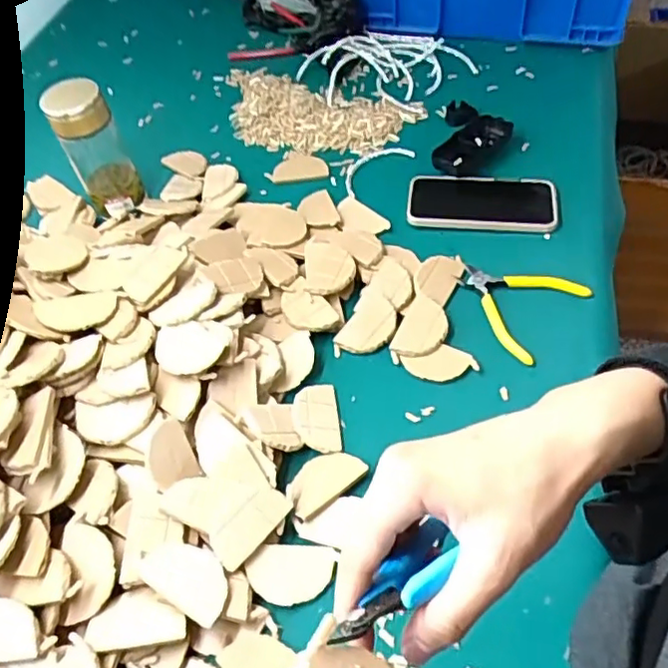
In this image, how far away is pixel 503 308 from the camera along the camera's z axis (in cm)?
62.2

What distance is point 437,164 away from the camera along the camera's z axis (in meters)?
0.724

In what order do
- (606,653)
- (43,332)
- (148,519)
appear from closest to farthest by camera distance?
1. (606,653)
2. (148,519)
3. (43,332)

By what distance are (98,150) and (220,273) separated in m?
0.228

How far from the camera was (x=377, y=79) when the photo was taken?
0.858 m

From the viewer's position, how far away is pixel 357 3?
88.0 cm

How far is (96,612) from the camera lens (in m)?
0.449

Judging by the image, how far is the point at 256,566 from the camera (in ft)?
1.572

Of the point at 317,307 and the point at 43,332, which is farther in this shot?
the point at 317,307

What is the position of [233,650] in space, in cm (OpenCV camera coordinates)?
(-7.3, 23.1, 45.1)

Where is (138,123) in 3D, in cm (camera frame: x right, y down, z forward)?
(-27.6, -29.7, 87.0)

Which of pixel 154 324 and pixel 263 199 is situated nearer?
pixel 154 324

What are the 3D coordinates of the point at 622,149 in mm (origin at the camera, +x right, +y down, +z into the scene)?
(699, -448, 1496)

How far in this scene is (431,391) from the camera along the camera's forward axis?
573mm

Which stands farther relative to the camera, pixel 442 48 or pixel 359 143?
pixel 442 48

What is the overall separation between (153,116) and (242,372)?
0.503 metres

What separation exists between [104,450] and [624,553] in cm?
39.7

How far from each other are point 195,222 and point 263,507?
0.355 metres

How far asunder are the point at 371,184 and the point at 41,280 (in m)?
0.373

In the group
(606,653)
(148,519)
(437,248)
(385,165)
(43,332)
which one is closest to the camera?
(606,653)

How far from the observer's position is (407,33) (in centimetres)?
90.6

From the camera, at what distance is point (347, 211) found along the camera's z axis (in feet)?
2.332

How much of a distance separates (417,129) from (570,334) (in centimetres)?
34.9
